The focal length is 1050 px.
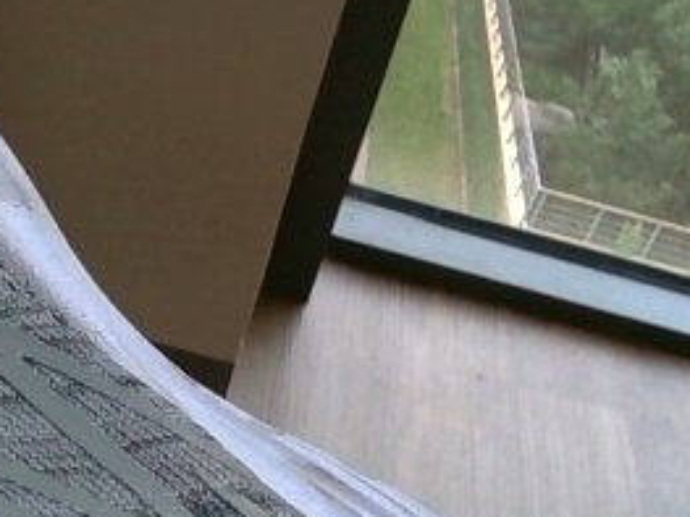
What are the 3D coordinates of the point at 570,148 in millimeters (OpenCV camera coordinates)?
(237, -115, 1143)

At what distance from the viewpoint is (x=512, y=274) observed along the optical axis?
114.7 centimetres

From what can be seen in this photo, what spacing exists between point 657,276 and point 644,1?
32.1cm

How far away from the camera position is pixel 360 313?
1045 mm

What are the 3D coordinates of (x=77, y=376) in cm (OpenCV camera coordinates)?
(-2.8, 1.3, 10.9)

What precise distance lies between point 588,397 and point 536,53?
0.349 meters

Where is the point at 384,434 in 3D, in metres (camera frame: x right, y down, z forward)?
(0.033, 0.153, 0.906)

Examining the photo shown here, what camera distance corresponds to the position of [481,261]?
3.786 ft

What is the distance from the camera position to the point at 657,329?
1.155 meters

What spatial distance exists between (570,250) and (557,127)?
14.8 centimetres

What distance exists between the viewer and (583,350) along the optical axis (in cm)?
113.3

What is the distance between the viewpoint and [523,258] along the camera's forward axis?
119.0cm

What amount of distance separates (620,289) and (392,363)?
1.101 ft

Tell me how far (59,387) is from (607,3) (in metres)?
1.024

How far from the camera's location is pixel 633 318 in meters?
1.148

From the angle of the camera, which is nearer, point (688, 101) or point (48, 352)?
point (48, 352)

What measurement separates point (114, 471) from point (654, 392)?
3.551ft

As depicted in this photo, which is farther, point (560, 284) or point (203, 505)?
point (560, 284)

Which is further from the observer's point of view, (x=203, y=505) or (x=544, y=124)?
(x=544, y=124)

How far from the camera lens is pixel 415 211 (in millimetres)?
1195

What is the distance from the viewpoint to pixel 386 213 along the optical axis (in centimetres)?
117.4
